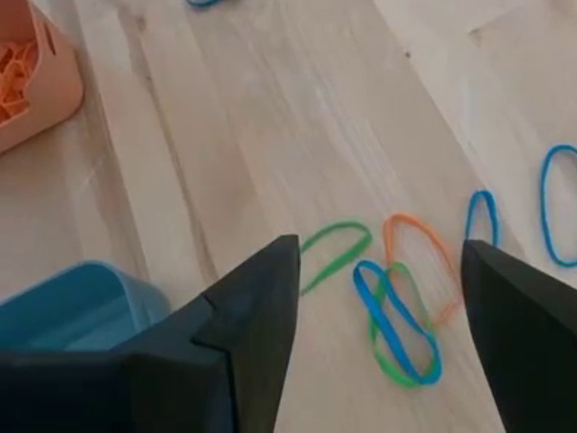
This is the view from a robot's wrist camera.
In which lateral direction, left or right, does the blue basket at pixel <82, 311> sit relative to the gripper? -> left
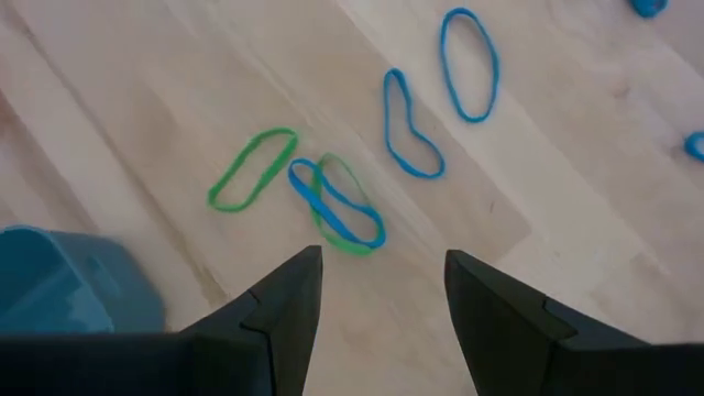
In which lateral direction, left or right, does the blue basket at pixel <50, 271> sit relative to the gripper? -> left
